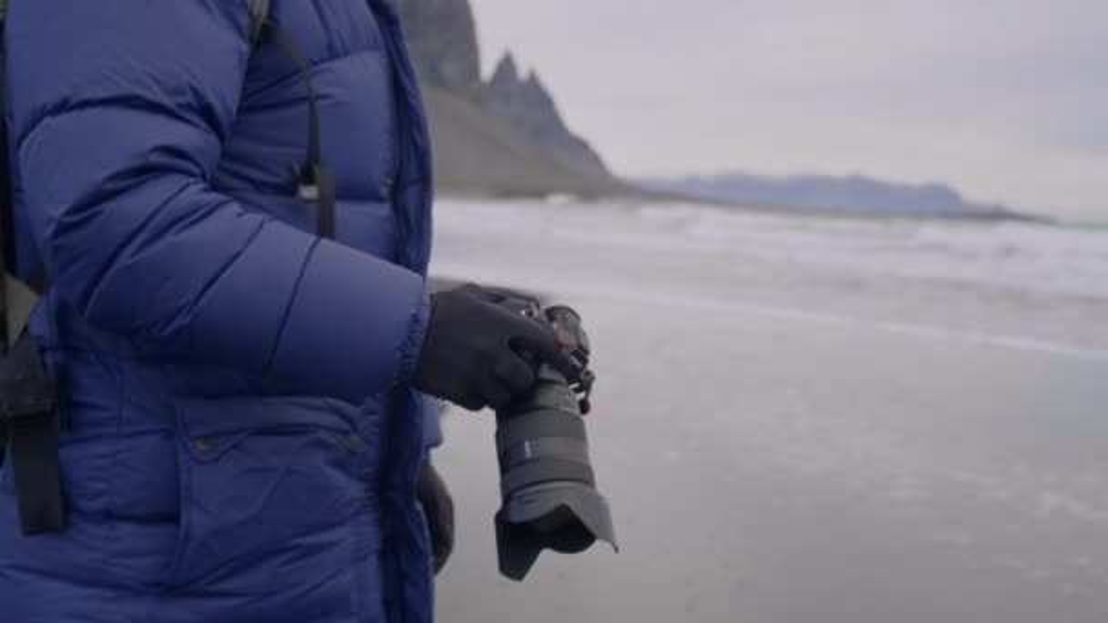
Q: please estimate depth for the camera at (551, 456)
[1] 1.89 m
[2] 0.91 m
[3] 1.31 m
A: 3
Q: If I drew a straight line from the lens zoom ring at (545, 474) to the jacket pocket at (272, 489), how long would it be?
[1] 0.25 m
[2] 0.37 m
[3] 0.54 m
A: 1
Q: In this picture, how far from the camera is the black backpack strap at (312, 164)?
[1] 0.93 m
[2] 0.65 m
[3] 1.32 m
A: 3
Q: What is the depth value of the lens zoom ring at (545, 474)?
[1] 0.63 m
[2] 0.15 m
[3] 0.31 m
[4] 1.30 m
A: 4
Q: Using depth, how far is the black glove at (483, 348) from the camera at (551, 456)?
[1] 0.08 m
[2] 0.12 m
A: 2
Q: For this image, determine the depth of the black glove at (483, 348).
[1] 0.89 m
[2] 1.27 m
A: 2
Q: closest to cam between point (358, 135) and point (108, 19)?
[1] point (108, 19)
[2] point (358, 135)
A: 1
